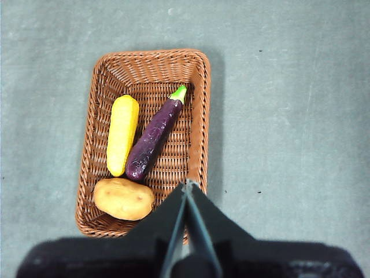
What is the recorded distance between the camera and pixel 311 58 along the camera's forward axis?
1.460ft

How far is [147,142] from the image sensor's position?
40.5 centimetres

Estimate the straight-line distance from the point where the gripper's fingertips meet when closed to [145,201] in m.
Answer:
0.27

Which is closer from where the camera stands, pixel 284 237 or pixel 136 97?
pixel 284 237

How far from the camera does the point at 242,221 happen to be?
1.349 feet

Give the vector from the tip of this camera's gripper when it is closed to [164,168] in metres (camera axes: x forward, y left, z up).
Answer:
(0.301, 0.042, -0.024)

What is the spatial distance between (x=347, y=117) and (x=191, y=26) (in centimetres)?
31.3

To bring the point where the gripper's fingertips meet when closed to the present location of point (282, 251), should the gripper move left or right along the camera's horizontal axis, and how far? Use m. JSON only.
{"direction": "right", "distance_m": 0.020}

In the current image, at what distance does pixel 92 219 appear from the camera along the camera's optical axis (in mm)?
396

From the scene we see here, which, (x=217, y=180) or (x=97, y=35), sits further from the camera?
(x=97, y=35)

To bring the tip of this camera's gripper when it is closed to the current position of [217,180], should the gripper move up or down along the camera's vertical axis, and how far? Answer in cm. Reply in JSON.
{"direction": "down", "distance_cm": 4.4}

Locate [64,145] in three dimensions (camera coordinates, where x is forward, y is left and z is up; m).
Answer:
(0.480, 0.230, -0.014)

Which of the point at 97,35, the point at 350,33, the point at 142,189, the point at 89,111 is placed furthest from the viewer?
the point at 97,35

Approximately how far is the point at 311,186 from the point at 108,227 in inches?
12.31

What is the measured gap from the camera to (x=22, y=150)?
0.49 m

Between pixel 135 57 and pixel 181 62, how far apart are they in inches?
2.95

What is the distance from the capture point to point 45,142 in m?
0.49

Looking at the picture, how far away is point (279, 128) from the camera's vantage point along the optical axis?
1.413ft

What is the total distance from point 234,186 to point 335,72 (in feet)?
0.82

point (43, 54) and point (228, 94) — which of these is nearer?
point (228, 94)

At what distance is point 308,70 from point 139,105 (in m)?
0.29

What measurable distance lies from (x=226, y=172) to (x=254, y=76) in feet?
0.57

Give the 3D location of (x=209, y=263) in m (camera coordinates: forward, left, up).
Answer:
(0.076, -0.006, -0.036)

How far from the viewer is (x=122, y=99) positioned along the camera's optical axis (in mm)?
420

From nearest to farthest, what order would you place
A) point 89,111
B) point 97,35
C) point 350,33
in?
point 89,111
point 350,33
point 97,35

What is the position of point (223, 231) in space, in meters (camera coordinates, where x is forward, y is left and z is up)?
(0.083, -0.011, -0.030)

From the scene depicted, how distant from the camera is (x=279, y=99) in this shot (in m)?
0.44
